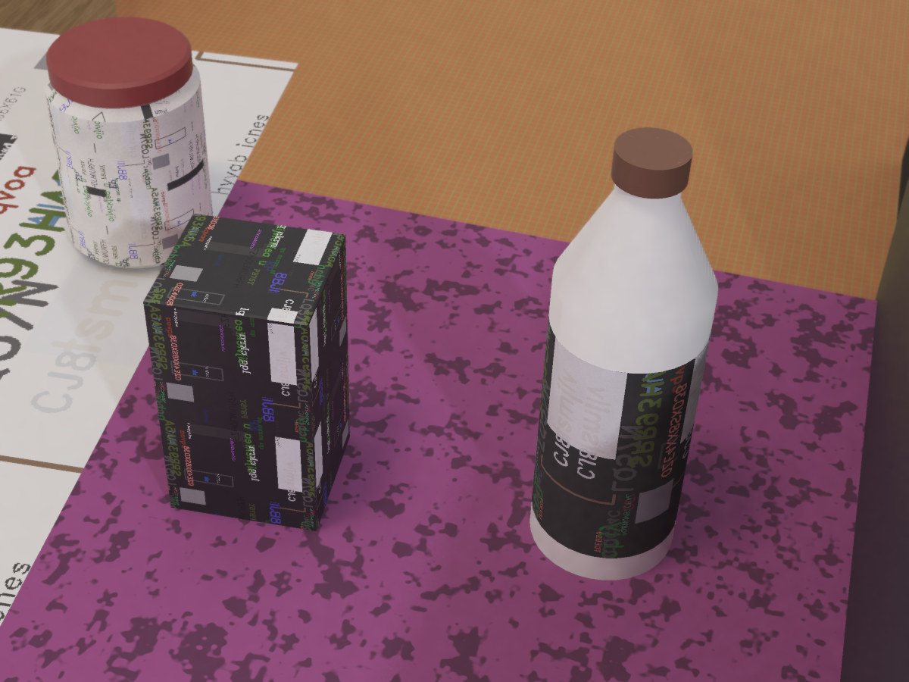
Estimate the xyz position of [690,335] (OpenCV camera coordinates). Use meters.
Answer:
(0.094, -0.002, 0.585)

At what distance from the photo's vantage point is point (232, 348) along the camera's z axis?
622mm

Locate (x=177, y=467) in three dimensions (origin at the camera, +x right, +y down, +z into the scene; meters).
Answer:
(-0.128, 0.058, 0.676)

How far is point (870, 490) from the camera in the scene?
66.4 centimetres

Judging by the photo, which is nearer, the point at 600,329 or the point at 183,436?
the point at 600,329

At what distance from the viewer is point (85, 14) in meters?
2.25

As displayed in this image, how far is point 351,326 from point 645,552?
0.735ft

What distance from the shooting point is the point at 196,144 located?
0.81 meters

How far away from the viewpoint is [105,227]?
0.81 m

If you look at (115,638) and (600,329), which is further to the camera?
(115,638)

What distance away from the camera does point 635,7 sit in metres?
2.61

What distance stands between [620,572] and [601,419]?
0.10 meters

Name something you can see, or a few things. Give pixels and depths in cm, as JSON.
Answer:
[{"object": "bottle", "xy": [623, 368], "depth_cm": 58.8}, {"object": "jar", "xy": [127, 138], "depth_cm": 77.4}]

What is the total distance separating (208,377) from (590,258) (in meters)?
0.18

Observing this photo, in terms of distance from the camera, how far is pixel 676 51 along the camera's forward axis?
8.173 ft

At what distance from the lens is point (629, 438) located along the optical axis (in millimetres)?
612

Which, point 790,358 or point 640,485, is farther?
point 790,358

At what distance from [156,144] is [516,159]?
1469mm
